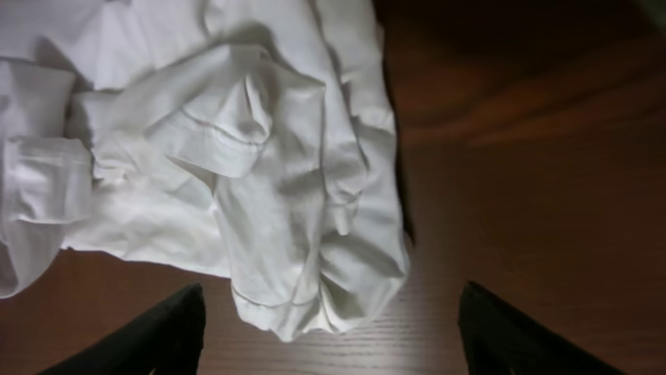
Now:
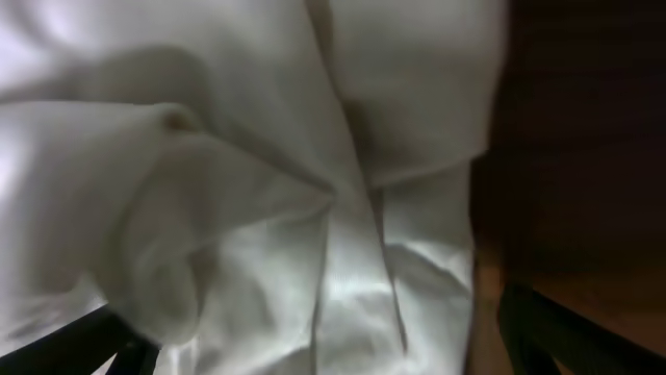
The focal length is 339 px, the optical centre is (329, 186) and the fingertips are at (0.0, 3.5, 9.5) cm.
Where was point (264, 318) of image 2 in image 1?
[299, 146]
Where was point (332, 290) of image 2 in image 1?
[328, 140]
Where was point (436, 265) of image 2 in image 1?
[375, 130]
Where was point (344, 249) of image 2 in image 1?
[333, 117]
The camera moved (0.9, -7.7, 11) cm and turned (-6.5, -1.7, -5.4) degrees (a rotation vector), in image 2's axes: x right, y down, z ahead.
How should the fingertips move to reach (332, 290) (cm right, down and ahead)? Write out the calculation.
In image 1: (328, 140)
Lens distortion: small
With the camera's turn undone = (328, 140) rotated by (6.5, 1.7, 5.4) degrees = (344, 101)
Disparity in y = 101 − 290 = -189 px
Pixels from centre = 101 − 186 = -85 px
Depth = (focal length × move down − pixels from centre × move ahead) ÷ disparity = (339 × (-7.7) − (-85) × 11) ÷ (-189) = (-2610.3 − (-935)) ÷ (-189) = -1675.3 ÷ (-189) = 8.9 cm
Right of the camera = (x − centre x) × depth ÷ focal length = (332 − 329) × 8.9 ÷ 339 = 0.1 cm
Down from the camera = (y − centre y) × depth ÷ focal length = (290 − 186) × 8.9 ÷ 339 = 2.7 cm
Offset = (right, down, depth) − fingertips = (0.1, 2.7, 8.9) − (0.0, 3.5, 9.5) = (0.1, -0.8, -0.6) cm
Between the fingers? yes
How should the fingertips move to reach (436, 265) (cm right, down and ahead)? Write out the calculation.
In image 1: (375, 130)
Lens distortion: small
With the camera's turn undone = (375, 130) rotated by (6.5, 1.7, 5.4) degrees = (394, 95)
Disparity in y = 95 − 265 = -170 px
Pixels from centre = 95 − 186 = -91 px
Depth = (focal length × move down − pixels from centre × move ahead) ÷ disparity = (339 × (-7.7) − (-91) × 11) ÷ (-170) = (-2610.3 − (-1001)) ÷ (-170) = -1609.3 ÷ (-170) = 9.5 cm
Right of the camera = (x − centre x) × depth ÷ focal length = (436 − 329) × 9.5 ÷ 339 = 3.0 cm
Down from the camera = (y − centre y) × depth ÷ focal length = (265 − 186) × 9.5 ÷ 339 = 2.2 cm
Offset = (right, down, depth) − fingertips = (3.0, 2.2, 9.5) − (0.0, 3.5, 9.5) = (3.0, -1.3, 0.0) cm
Between the fingers? maybe
